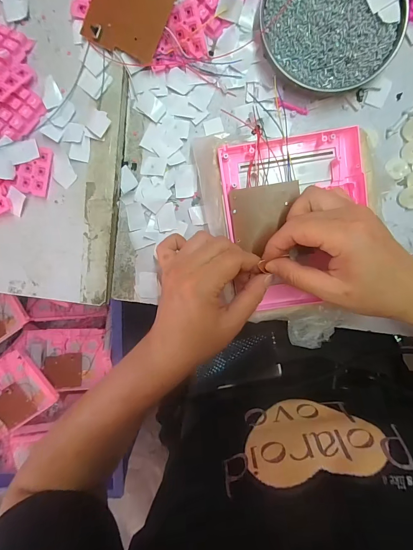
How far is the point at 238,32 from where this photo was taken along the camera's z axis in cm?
29.8

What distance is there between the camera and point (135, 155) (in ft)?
1.079

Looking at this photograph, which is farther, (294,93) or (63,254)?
(63,254)

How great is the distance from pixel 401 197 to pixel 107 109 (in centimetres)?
32.4

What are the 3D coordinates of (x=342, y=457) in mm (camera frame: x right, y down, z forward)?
(97, 129, 220)

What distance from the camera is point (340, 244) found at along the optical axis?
0.690 ft

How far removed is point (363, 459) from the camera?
0.705ft

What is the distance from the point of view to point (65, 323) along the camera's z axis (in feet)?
2.478

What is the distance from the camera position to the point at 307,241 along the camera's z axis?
224mm

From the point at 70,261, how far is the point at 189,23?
0.274 m

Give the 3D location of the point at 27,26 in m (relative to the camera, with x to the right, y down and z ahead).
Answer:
(-0.183, -0.254, 0.302)

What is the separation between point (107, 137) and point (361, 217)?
25.7 centimetres

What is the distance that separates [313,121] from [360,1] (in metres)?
0.111

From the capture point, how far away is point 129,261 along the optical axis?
0.349 metres

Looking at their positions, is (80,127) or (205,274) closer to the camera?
(205,274)

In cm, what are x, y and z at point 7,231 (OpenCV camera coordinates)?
(-22.4, -4.9, 34.4)

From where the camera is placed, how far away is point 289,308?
12.15 inches

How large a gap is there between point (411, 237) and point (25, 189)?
0.419m

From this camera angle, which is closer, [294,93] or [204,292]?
[204,292]

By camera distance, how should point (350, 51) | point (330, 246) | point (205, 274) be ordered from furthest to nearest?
point (350, 51), point (205, 274), point (330, 246)

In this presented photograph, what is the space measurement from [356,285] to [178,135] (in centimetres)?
23.4

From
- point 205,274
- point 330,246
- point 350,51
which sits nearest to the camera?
point 330,246

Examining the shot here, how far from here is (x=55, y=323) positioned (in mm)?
749
